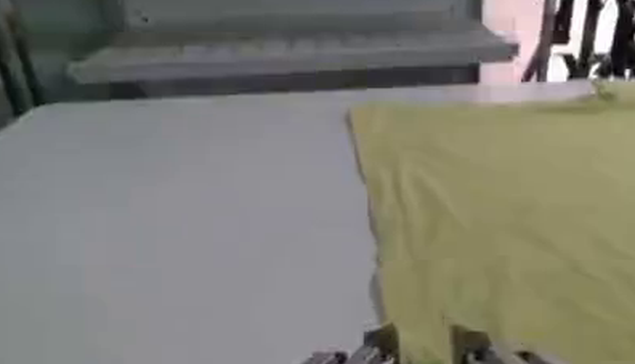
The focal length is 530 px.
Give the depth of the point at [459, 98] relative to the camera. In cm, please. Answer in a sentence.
From where the picture was taken, the point at [459, 98] is about 60.1 cm away.
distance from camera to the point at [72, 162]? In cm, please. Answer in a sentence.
The z-distance from the camera to the point at [72, 162] is 49.3 cm.
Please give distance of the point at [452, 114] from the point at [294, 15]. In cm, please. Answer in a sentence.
The vector from the point at [452, 114] to the point at [294, 15] has a length of 95.2 cm.
